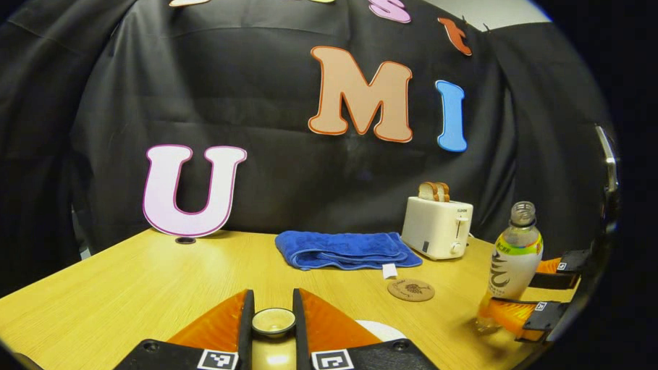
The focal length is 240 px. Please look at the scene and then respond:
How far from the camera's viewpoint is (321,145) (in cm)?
64.1

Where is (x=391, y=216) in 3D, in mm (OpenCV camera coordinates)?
(202, 108, 709)

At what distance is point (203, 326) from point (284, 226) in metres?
0.58

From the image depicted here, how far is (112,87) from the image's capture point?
395 millimetres

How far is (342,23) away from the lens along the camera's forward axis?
24.43 inches

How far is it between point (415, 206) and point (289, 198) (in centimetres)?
37.0

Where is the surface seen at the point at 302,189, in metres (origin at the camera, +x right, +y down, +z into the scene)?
(-0.075, 0.014, 0.651)

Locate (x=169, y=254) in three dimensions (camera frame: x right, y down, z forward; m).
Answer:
(-0.327, 0.170, 0.382)

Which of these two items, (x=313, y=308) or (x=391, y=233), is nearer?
(x=313, y=308)

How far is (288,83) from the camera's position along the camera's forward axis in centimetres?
59.8

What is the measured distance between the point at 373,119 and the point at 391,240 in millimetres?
391

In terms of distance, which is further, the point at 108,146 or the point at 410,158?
the point at 410,158

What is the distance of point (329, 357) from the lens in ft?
0.23

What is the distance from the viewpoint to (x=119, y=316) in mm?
144

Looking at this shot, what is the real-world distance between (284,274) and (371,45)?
80.0cm

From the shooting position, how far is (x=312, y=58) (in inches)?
23.61

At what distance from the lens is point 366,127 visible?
65.6 cm

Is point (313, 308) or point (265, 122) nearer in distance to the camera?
point (313, 308)

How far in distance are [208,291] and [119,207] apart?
475 millimetres

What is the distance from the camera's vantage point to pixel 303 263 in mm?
439

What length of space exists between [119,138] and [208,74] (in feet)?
1.14
